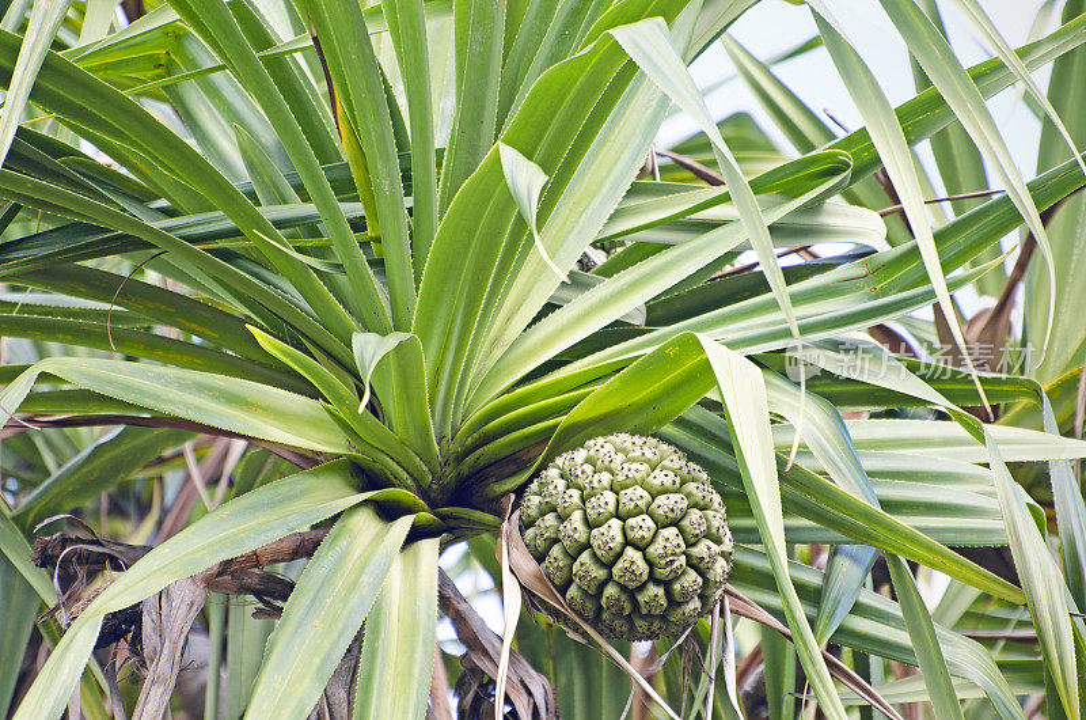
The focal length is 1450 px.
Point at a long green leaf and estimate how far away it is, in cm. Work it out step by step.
Location: (691, 102)
Edges: (640, 23), (797, 333)
Apparent span = √((797 - 640)² + (333 - 23)²) = 347 px
Real span ≈ 29.0 cm
Depth = focal length · real span / apparent span = 1450 · 29.0 / 347 = 121.2 cm
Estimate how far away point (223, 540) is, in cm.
133.4
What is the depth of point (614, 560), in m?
1.357
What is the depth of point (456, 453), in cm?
154.6
